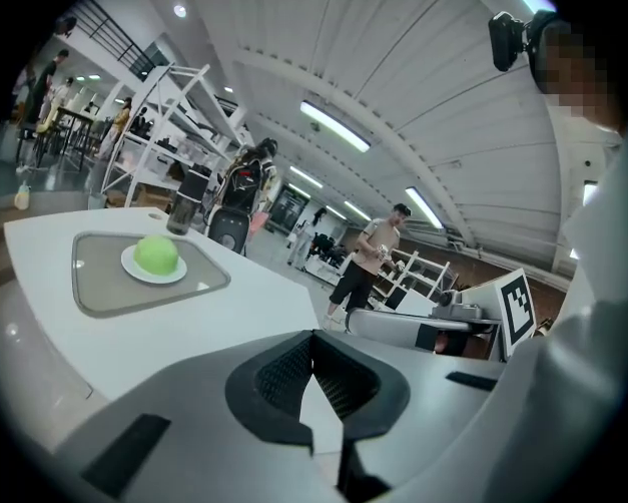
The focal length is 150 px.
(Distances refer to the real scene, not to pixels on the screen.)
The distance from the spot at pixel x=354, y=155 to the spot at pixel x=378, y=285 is 352 cm.
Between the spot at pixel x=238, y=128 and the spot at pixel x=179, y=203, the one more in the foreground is the spot at pixel x=179, y=203.
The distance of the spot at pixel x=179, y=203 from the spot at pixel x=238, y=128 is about 373 cm.
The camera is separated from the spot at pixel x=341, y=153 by 313 cm.
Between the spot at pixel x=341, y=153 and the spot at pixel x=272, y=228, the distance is 300 cm.
